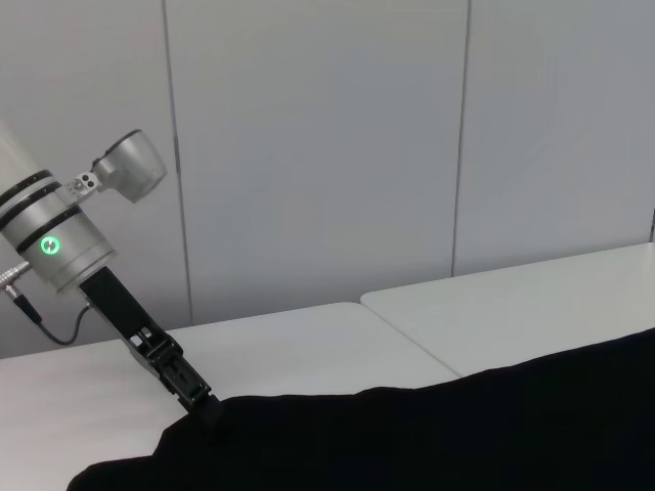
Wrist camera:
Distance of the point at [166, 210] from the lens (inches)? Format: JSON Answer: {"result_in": 30.5}
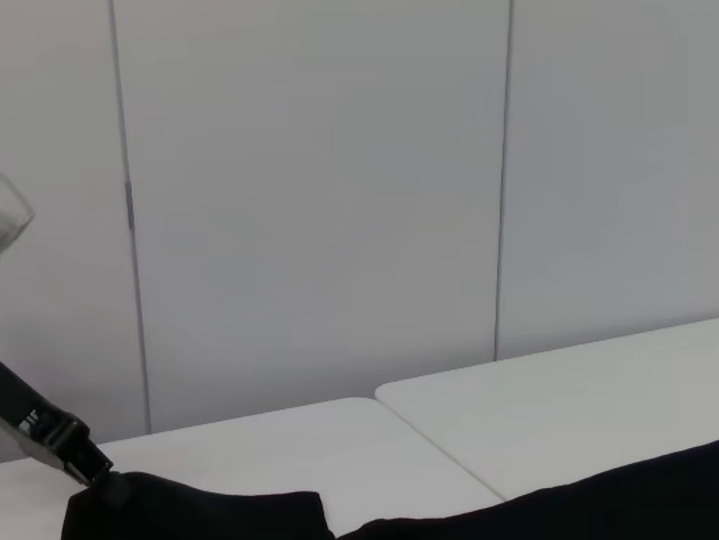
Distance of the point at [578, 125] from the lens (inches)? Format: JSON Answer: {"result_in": 35.1}
